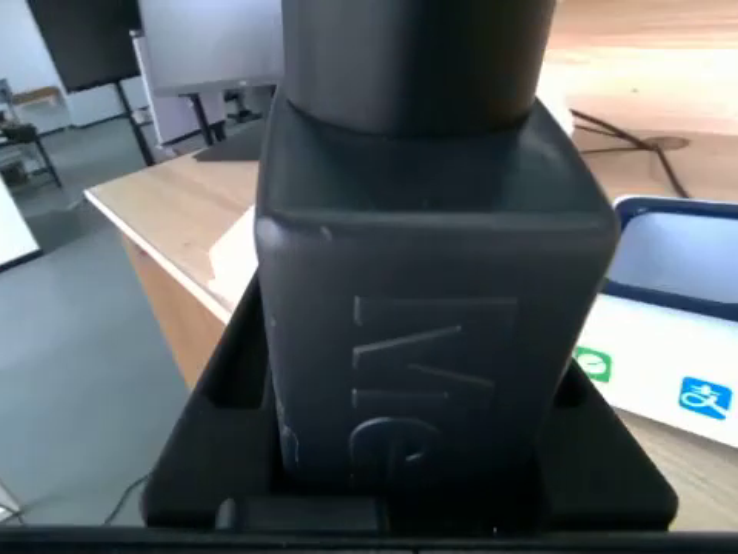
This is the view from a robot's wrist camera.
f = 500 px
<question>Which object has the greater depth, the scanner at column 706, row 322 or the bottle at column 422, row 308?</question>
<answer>the scanner</answer>
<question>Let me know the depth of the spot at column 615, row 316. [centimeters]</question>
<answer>24.5 centimeters</answer>
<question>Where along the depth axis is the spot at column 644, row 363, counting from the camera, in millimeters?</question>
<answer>241 millimeters</answer>
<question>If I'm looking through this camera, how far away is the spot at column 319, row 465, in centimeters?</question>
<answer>7.0 centimeters</answer>
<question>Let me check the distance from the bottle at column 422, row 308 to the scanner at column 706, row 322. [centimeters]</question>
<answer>21.7 centimeters</answer>
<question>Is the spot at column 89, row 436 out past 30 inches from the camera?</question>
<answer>yes</answer>
